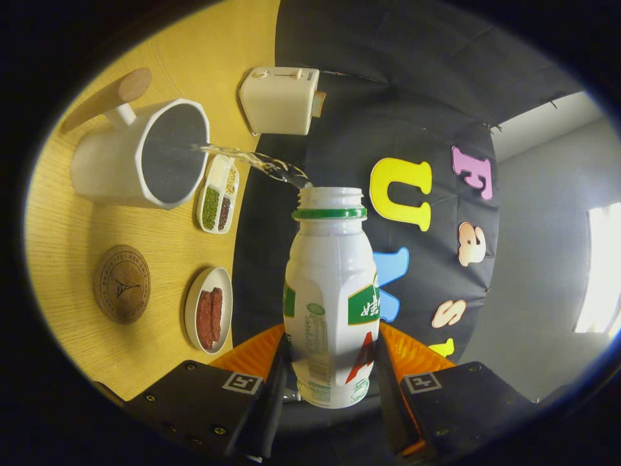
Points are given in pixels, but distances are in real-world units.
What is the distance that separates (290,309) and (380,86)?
130.2 centimetres

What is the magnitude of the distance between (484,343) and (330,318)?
1699 mm

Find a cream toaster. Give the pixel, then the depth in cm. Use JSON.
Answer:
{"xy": [279, 100], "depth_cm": 39.5}

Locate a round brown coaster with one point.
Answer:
[121,283]

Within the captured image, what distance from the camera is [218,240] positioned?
1.571 feet

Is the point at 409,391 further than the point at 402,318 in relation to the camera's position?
No

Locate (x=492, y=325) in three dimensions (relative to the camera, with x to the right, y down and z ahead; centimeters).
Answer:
(127.4, 76.0, 94.4)

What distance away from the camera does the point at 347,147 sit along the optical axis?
814 millimetres

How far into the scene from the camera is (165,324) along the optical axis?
0.242 meters

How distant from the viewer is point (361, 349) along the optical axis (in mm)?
98

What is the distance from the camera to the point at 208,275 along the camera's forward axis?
1.193ft

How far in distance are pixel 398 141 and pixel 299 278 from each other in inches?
39.08

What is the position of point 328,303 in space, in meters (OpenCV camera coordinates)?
(0.008, 0.037, 0.092)

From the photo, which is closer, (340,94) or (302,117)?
(302,117)

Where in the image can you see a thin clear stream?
[253,162]

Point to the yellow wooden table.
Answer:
(175, 58)

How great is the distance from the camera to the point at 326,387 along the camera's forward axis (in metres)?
0.099

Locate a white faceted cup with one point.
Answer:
(133,158)

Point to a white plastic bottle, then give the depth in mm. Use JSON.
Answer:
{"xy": [330, 285], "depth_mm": 92}

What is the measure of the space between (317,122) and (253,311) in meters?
0.925

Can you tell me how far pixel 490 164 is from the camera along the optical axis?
2.954ft

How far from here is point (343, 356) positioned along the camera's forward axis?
9.4 cm

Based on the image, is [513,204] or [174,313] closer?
[174,313]
